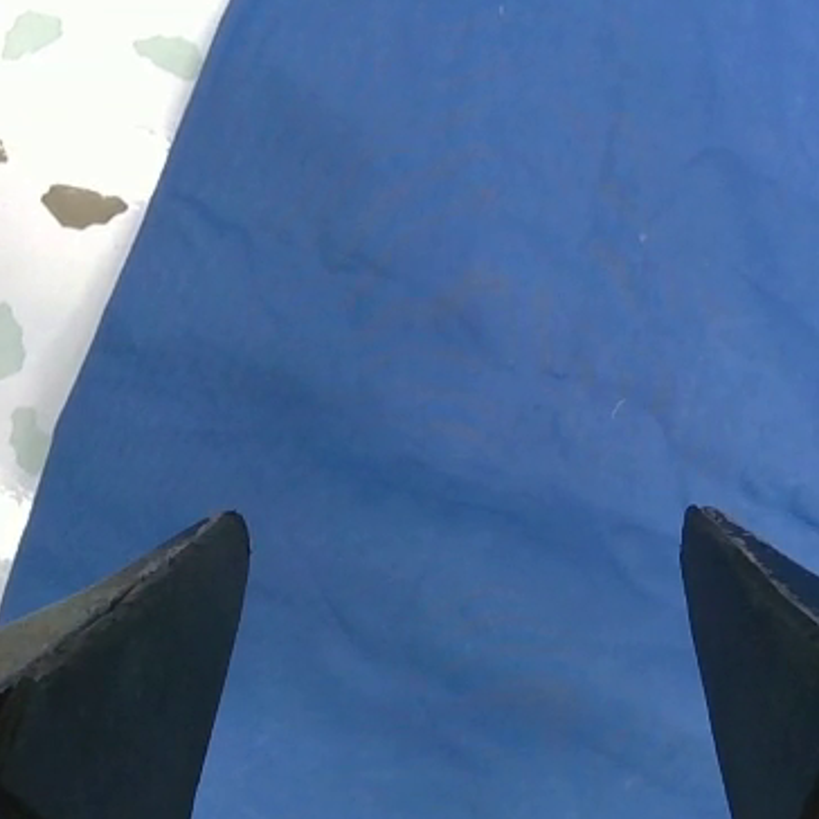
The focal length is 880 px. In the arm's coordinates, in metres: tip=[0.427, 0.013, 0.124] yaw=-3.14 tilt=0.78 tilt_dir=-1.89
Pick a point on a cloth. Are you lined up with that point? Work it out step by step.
Cloth: pixel (601, 160)
Spot straight below the gripper: (366, 421)
Error right in the picture ≈ 0.070 m
Error up in the picture ≈ 0.075 m
Picture right, in the arm's axes = (cos(yaw), sin(yaw)) = (cos(-3.14), sin(-3.14)) = (-1.000, -0.002)
Picture up, in the arm's axes = (-sin(yaw), cos(yaw)) = (0.002, -1.000)
Move = error right · picture right + error up · picture up = 0.070 · (-1.000, -0.002) + 0.075 · (0.002, -1.000) = (-0.070, -0.075) m
Target = tip + move = (0.427, 0.013) + (-0.070, -0.075) = (0.357, -0.062) m
Length of the move = √((-0.070)² + (-0.075)²) = 0.103 m
Lined up (within 0.02 m)? 0.103 ≥ 0.02, so no
